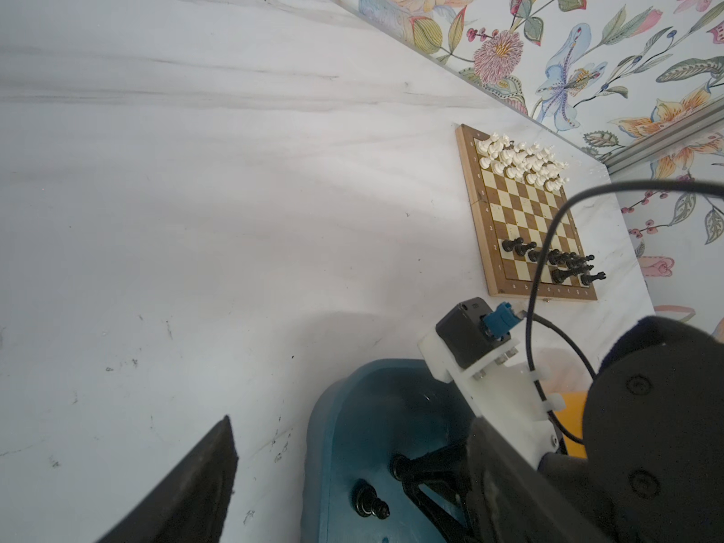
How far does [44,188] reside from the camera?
195 millimetres

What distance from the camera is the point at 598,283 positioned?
54.7 cm

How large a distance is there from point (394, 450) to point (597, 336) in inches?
16.33

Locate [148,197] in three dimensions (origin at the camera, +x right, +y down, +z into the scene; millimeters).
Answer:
(-163, -53, 226)

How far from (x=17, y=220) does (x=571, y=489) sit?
13.64 inches

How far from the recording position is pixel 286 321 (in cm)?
25.3

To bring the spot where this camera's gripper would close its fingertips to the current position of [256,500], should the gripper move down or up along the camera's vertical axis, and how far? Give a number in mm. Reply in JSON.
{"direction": "down", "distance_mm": 96}

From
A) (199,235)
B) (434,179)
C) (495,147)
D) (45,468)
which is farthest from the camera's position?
(495,147)

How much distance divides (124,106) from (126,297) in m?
0.147

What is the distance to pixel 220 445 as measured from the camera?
85 millimetres

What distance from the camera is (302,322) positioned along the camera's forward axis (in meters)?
0.259

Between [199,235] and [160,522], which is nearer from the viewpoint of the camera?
[160,522]

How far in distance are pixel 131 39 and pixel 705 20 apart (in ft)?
2.691

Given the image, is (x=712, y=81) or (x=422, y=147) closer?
(x=422, y=147)

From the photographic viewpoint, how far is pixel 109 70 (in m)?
0.237

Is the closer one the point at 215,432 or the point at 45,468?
the point at 215,432

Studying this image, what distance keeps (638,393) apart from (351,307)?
0.212 metres

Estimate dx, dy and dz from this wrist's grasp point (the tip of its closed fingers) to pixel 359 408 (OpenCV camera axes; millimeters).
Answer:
(1, 59, 165)

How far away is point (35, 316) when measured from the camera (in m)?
0.178

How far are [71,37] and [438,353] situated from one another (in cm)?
35.6

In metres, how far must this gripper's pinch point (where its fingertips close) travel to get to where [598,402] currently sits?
0.083

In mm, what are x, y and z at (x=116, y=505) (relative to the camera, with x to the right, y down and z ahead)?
(-141, 126, 174)

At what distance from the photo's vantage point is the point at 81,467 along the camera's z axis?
6.73 inches

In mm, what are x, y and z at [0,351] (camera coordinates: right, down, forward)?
(-204, 42, 167)

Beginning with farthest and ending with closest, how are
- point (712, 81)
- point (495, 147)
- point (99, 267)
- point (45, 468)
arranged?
point (712, 81) → point (495, 147) → point (99, 267) → point (45, 468)

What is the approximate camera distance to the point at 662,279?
68.8 centimetres

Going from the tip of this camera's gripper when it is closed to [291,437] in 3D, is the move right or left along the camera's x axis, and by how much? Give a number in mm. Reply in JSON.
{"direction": "left", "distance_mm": 50}
